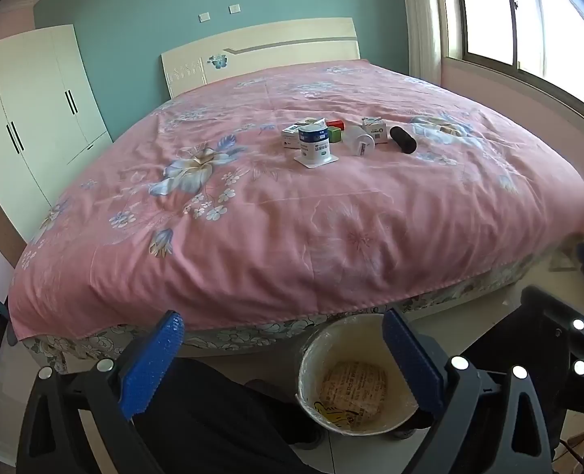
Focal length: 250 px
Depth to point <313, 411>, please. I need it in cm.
I'd say 35.7 cm.

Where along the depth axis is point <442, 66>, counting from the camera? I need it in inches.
Depth: 57.8 in.

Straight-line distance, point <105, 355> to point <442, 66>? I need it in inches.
The distance is about 106.4 in.

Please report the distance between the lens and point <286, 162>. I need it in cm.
Looks like 44.3 cm.

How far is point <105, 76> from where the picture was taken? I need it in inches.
Point <105, 76> sits about 62.4 in away.

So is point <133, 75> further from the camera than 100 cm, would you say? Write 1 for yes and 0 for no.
1

